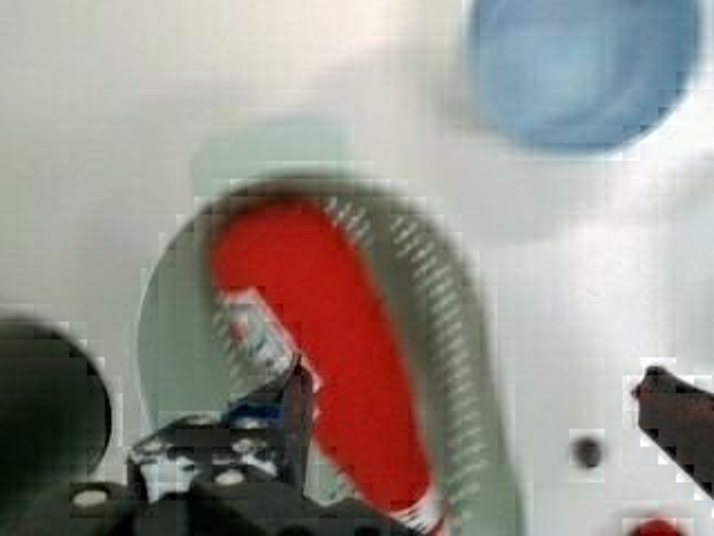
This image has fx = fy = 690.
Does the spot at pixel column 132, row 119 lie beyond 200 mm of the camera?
yes

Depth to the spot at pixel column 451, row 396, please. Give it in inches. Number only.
14.3

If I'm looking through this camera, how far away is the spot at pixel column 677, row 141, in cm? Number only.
36.9

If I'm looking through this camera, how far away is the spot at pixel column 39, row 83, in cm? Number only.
35.9

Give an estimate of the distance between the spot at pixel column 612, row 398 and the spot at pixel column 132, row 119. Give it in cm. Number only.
30.2

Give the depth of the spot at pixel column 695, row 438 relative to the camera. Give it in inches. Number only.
5.9

